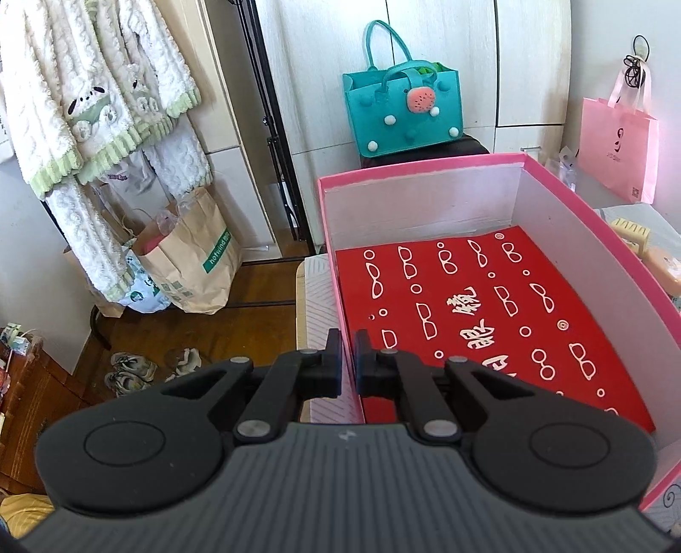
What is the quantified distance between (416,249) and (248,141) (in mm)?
956

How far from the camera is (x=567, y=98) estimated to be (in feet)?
2.857

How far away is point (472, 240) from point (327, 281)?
0.503ft

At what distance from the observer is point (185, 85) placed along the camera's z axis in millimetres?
708

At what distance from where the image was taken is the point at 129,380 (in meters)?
0.916

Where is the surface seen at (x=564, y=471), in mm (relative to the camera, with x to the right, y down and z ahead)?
(42, 40, 39)

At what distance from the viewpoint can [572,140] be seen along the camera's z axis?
93.4cm

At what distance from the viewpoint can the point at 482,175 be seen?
27.0 centimetres

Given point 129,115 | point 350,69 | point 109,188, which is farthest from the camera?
point 109,188

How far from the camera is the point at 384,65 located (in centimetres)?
78.7

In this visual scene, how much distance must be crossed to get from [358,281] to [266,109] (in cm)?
82.5

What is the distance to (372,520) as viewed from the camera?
0.037 meters

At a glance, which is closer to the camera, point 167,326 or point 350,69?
point 350,69

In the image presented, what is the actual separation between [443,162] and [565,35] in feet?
3.601

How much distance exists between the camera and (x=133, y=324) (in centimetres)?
117.8

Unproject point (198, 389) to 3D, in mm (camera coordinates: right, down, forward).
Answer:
(-40, 35, 75)

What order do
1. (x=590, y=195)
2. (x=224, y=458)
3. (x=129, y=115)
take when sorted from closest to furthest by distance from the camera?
(x=224, y=458) → (x=129, y=115) → (x=590, y=195)

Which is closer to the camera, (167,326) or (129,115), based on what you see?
(129,115)

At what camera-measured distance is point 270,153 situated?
3.879 feet

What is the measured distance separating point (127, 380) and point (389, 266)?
1.142 metres

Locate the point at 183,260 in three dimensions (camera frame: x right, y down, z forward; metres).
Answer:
(-0.486, -0.009, 0.866)

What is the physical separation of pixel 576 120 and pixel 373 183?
1156mm

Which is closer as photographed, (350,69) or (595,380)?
(595,380)
